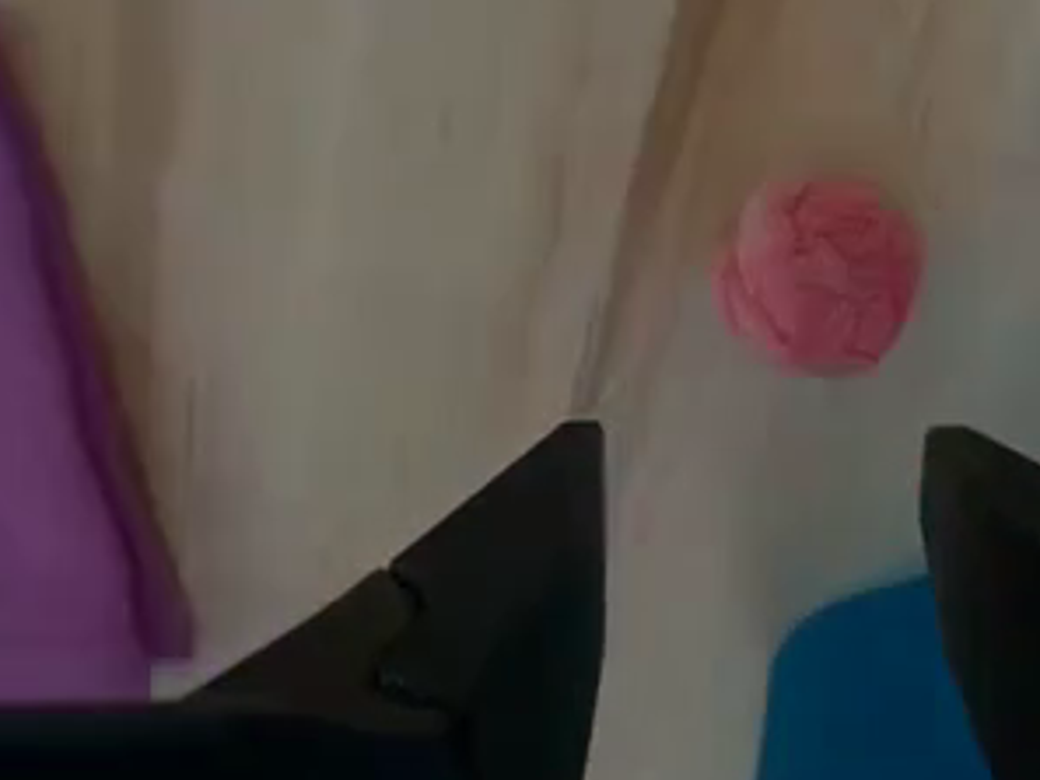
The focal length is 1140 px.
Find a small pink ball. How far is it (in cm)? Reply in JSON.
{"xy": [821, 274], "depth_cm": 15.8}
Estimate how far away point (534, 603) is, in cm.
7.2
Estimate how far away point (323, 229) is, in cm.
16.6
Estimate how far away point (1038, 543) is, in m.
0.08
